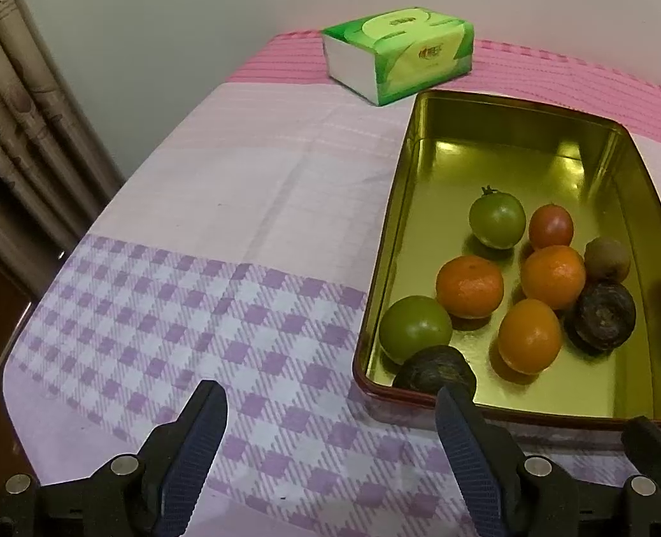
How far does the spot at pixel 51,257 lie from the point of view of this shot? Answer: I'd estimate 89.2 cm.
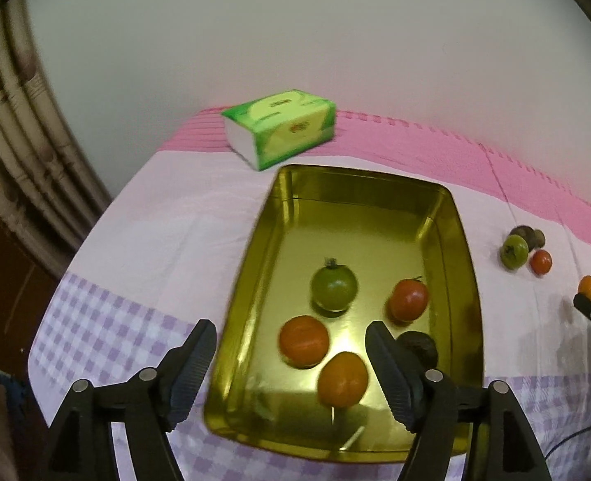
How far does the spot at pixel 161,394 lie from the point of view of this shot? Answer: I'd estimate 6.1 cm.
